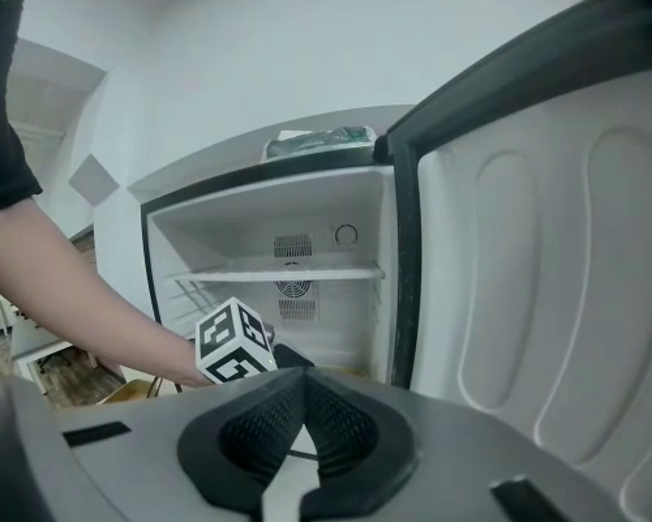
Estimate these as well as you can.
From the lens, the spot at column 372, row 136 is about 0.25 metres away.
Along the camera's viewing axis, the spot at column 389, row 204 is 0.20 metres out.
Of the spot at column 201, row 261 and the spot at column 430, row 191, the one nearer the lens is the spot at column 430, row 191.
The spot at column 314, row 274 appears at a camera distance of 0.26 metres.
